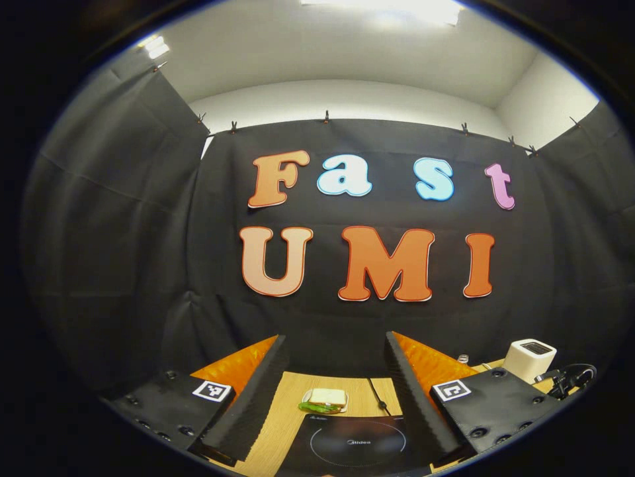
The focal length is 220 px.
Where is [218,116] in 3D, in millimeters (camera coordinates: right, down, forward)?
(-1146, -1545, 1827)

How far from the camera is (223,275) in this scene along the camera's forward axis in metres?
0.839

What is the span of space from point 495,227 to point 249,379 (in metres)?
0.980

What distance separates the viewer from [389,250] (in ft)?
2.394

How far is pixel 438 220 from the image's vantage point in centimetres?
71.8

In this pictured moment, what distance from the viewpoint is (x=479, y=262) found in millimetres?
653

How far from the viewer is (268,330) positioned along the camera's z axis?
2.525ft

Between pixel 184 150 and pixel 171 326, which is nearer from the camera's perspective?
pixel 171 326

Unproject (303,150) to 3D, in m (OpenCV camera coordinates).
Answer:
(-0.067, -0.455, 0.894)

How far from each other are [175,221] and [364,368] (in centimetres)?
102.1

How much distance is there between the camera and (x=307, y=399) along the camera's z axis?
47.6cm

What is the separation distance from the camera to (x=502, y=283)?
60.6cm

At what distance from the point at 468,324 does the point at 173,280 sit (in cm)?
119.2

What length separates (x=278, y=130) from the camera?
3.140 feet

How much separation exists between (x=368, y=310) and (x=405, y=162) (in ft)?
2.281

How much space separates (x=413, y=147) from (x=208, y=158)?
101.9 cm

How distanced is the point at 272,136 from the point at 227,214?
1.639 feet

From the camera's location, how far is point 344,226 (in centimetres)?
77.6

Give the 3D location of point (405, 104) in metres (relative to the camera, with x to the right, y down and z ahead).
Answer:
(0.884, -1.585, 1.634)
